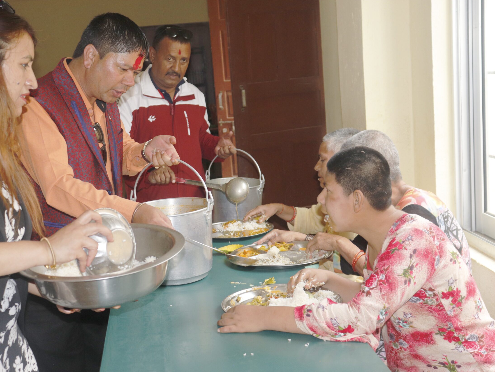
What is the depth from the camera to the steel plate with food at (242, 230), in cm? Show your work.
Edges: (212, 232), (273, 224)
Physical size parallel to the image plane ≈ 33.4 cm
Size in the image = √((273 - 212)² + (232 - 224)²) = 62 px
Focal length ≈ 460 px
Distance from the camera = focal length × physical size / size in the image = 460 × 33.4 / 62 = 247.8 cm
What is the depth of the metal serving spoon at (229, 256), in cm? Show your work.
Edges: (185, 240), (254, 263)
Physical size parallel to the image plane ≈ 30.7 cm
Size in the image = √((254 - 185)² + (263 - 240)²) = 73 px
Distance from the camera = focal length × physical size / size in the image = 460 × 30.7 / 73 = 193.5 cm
